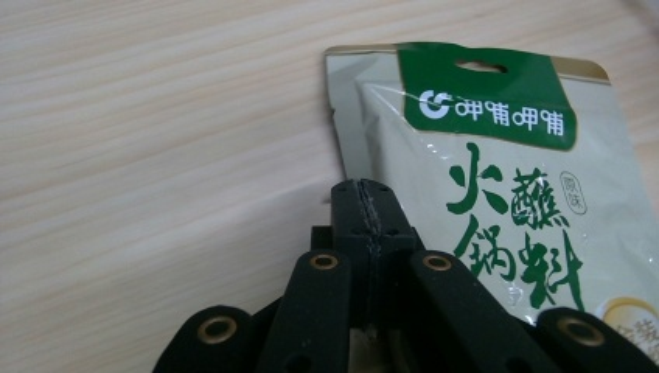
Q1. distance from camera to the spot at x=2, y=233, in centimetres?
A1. About 11.5 centimetres from the camera.

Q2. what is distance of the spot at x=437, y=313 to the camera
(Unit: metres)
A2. Estimated at 0.061 metres.

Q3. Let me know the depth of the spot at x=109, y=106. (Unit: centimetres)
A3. About 13.3 centimetres.

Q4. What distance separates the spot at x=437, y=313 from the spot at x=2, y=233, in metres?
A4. About 0.142 metres, straight-line.

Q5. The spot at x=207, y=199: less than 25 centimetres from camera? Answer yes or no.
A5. Yes

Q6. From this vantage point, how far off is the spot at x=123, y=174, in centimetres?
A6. It's about 12.4 centimetres away.

